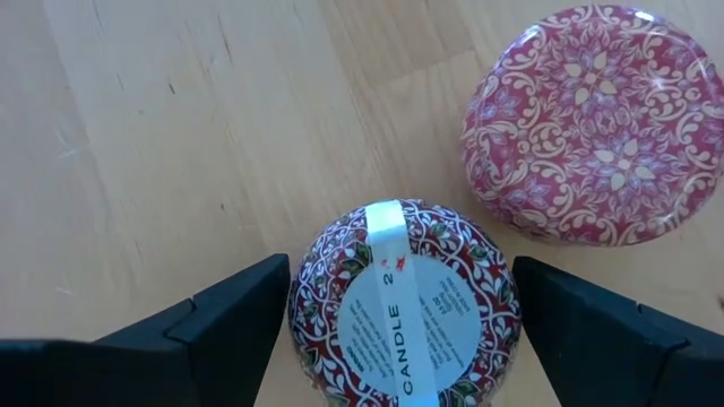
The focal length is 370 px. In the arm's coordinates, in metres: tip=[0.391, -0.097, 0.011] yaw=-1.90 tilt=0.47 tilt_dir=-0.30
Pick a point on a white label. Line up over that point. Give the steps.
White label: pixel (448, 305)
Spot straight below the gripper: (399, 271)
Offset right in the image ≈ 0.010 m
Offset up in the image ≈ -0.006 m
Image right, in the arm's axes = (cos(yaw), sin(yaw)) = (cos(-1.90), sin(-1.90)) = (-0.323, -0.946)
Image up, in the arm's axes = (-sin(yaw), cos(yaw)) = (0.946, -0.323)
Move = offset right · image right + offset up · image up = 0.010 · (-0.323, -0.946) + (-0.006) · (0.946, -0.323) = (-0.009, -0.008) m
New position = tip + move = (0.391, -0.097) + (-0.009, -0.008) = (0.382, -0.105) m
Distance to move = √((-0.009)² + (-0.008)²) = 0.012 m
Lined up already (within 0.02 m)? 0.012 < 0.02, so yes
